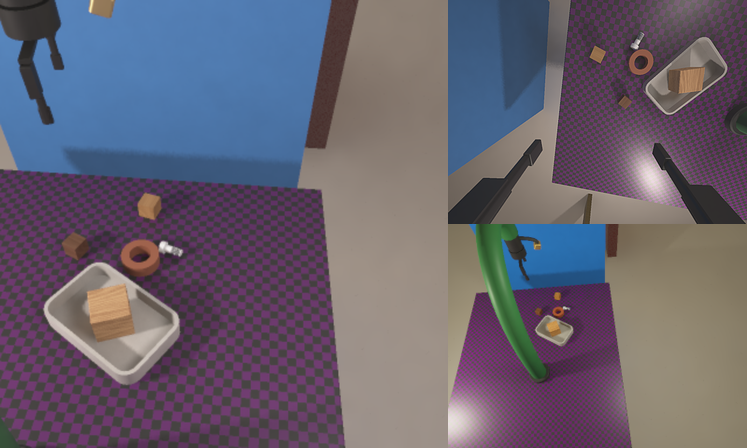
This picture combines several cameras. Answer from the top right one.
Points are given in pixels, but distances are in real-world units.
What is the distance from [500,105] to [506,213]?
73.01 inches

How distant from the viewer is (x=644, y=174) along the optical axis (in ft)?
1.438

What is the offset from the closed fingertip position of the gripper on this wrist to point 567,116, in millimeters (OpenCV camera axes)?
(-89, -19, 253)

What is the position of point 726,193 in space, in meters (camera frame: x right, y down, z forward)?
(0.462, 0.293, 0.450)

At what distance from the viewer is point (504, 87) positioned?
60.1cm

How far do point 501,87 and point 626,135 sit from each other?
59.8cm

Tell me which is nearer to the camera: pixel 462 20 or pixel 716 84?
pixel 716 84

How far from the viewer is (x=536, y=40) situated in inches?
30.70

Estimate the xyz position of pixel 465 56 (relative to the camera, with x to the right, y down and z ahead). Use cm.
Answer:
(-42.8, -17.9, 40.7)

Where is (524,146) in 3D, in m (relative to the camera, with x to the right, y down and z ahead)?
(-0.728, 0.344, 1.260)

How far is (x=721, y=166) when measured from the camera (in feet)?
1.346

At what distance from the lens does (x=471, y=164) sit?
1377 millimetres

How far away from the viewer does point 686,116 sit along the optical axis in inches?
14.10

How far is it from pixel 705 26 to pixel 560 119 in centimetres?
42.7

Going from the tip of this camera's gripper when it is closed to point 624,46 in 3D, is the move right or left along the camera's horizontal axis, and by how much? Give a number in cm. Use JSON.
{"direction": "right", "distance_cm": 6.6}

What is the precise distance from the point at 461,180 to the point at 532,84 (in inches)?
64.86

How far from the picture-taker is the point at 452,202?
1618 millimetres

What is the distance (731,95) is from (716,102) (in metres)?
0.036

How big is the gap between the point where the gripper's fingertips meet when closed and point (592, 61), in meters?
0.256

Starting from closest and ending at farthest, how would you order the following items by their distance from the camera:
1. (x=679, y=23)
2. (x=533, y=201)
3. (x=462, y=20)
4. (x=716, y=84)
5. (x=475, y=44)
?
(x=679, y=23) → (x=716, y=84) → (x=462, y=20) → (x=475, y=44) → (x=533, y=201)

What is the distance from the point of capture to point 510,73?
2.048ft

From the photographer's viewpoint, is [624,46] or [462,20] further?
[462,20]

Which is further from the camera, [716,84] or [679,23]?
[716,84]

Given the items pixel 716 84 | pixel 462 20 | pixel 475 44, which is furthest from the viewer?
pixel 475 44

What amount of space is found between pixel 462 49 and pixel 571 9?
38.3cm

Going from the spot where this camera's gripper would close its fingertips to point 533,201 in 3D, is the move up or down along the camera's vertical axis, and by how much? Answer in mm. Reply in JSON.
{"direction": "down", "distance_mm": 1059}

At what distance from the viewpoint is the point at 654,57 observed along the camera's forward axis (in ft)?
1.017
